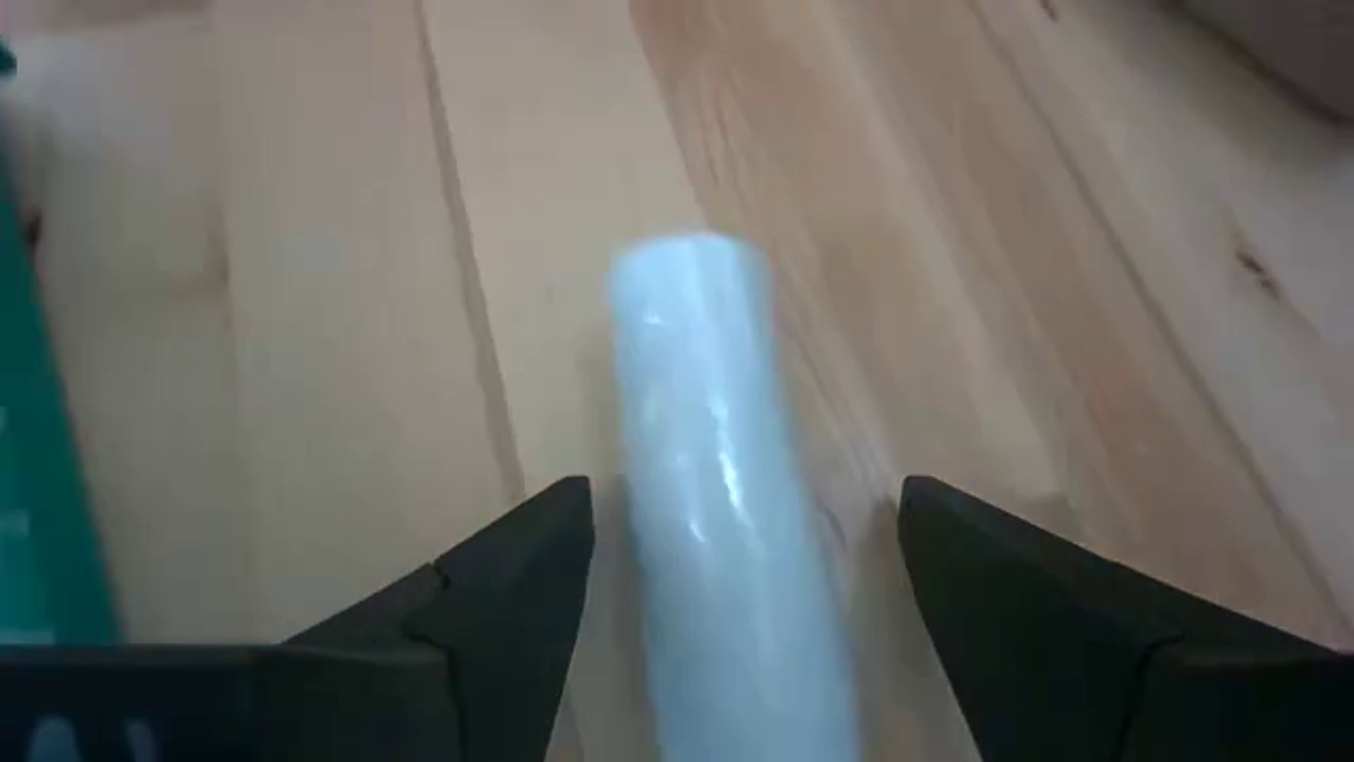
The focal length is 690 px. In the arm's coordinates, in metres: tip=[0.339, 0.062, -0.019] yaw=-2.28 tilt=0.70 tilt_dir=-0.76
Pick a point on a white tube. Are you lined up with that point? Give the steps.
White tube: at (709, 466)
Spot straight below the gripper: (745, 503)
Gap right in the picture ≈ -0.007 m
Gap up in the picture ≈ 0.003 m
Picture right, in the arm's axes = (cos(yaw), sin(yaw)) = (cos(-2.28), sin(-2.28)) = (-0.651, -0.759)
Picture up, in the arm's axes = (-sin(yaw), cos(yaw)) = (0.759, -0.651)
Move = gap right × picture right + gap up × picture up = -0.007 × (-0.651, -0.759) + 0.003 × (0.759, -0.651) = (0.007, 0.003) m
Goal = tip + move = (0.339, 0.062) + (0.007, 0.003) = (0.346, 0.065) m
Length of the move = √(0.007² + 0.003²) = 0.008 m
Lined up (within 0.02 m)? 0.008 < 0.02, so yes
